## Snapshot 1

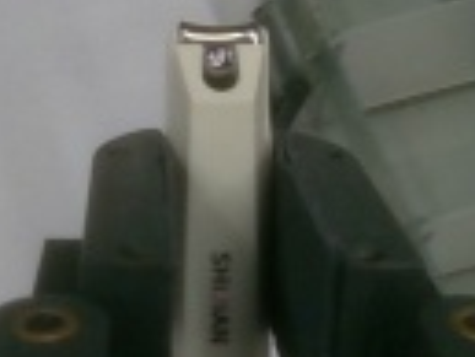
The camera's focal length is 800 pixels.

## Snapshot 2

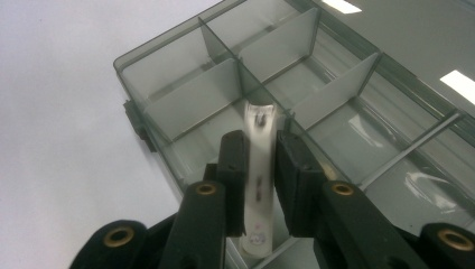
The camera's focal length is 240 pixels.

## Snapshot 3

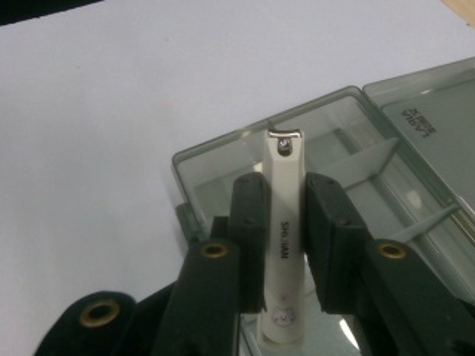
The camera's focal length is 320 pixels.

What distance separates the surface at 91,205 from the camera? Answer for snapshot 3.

Approximately 228 millimeters.

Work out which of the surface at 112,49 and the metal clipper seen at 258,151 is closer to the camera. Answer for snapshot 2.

That would be the metal clipper seen at 258,151.

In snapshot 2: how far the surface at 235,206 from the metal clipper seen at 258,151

I'd say 22 millimeters.

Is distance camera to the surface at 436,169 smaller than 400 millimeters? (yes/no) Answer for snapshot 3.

Yes

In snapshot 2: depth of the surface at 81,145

The camera is 180 millimeters from the surface at 81,145.

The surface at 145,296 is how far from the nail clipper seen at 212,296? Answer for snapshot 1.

Around 17 millimeters.

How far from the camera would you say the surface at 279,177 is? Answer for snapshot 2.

Its depth is about 87 millimeters.

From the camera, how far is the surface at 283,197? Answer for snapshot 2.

Roughly 83 millimeters.

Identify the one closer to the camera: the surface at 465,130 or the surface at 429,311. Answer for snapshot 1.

the surface at 429,311

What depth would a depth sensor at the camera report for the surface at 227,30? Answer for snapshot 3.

The surface at 227,30 sits about 308 millimeters away.

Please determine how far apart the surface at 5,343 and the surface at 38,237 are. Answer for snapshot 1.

Roughly 145 millimeters.

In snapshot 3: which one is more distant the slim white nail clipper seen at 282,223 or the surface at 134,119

The farther one is the surface at 134,119.

